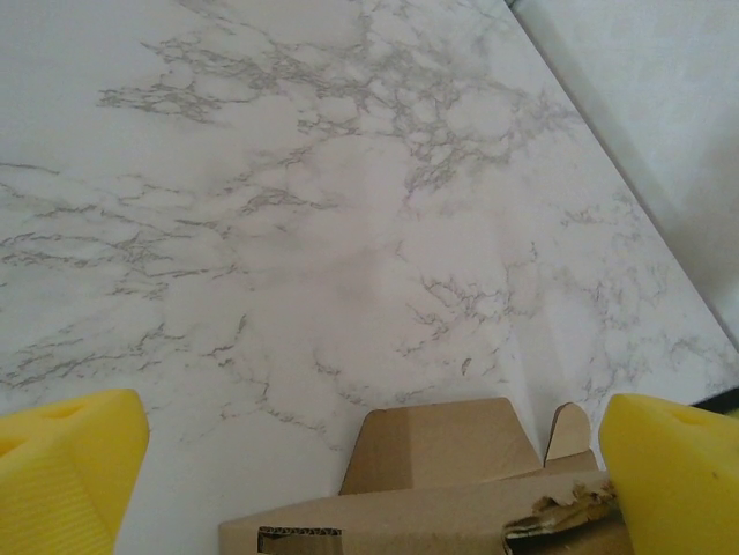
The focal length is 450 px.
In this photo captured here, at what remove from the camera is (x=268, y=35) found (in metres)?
0.328

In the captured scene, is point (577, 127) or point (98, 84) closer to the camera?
point (98, 84)

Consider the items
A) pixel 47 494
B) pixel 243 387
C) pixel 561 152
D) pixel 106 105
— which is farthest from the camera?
pixel 561 152

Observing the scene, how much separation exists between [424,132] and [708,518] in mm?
352

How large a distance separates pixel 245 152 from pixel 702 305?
564 millimetres

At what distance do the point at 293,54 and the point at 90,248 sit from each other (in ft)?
0.694

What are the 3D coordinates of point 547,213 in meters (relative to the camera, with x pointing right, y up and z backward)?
(0.174, 0.060, -0.435)

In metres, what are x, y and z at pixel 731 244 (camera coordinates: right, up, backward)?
(0.455, 0.039, -0.560)

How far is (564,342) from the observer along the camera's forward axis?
0.364 meters

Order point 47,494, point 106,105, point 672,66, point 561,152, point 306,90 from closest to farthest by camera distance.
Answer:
1. point 47,494
2. point 106,105
3. point 306,90
4. point 561,152
5. point 672,66

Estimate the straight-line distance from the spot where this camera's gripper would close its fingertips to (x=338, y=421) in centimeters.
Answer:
14.7

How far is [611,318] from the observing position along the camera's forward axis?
419mm

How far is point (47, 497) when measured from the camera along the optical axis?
0.225ft

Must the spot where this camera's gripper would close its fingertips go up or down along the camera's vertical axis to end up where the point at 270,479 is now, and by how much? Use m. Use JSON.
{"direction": "down", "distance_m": 0.063}

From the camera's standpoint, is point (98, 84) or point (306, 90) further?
point (306, 90)

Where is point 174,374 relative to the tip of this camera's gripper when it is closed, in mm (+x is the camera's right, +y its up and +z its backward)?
(-88, -14, -107)

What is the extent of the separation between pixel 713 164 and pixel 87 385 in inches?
26.61

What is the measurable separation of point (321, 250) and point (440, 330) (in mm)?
95

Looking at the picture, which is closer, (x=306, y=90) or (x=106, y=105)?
(x=106, y=105)

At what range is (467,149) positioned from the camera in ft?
1.334

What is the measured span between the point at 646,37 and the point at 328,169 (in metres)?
0.504

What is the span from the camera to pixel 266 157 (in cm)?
28.0

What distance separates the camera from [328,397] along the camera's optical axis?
0.776ft

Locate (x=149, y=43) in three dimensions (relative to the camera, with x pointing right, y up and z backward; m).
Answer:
(-0.132, 0.140, -0.269)

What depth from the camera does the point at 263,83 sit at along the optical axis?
1.001 feet

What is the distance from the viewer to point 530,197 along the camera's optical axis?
43.0 cm

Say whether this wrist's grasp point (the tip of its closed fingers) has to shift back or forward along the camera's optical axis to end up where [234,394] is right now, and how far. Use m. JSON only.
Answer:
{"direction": "forward", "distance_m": 0.117}
